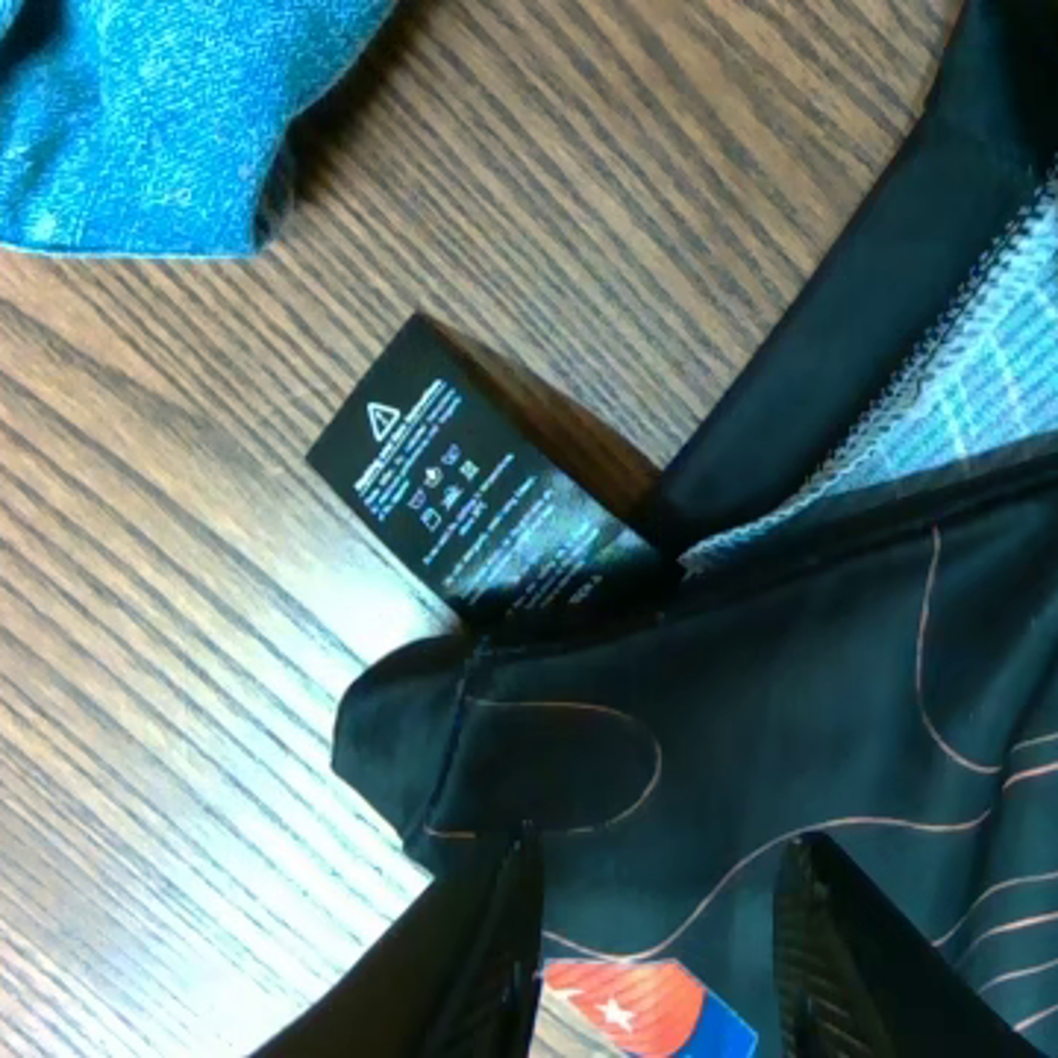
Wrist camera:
After a horizontal flip of this frame, like a selfie preview, where would the light-blue garment at column 77, row 119 appear: right or left?
1) right 2) left
=> 1)
In a 1x2 grid whose cells are indexed by decreasing x, which cell contains the light-blue garment at column 77, row 119, column 0 or column 1?
1) column 1 2) column 0
=> 1)
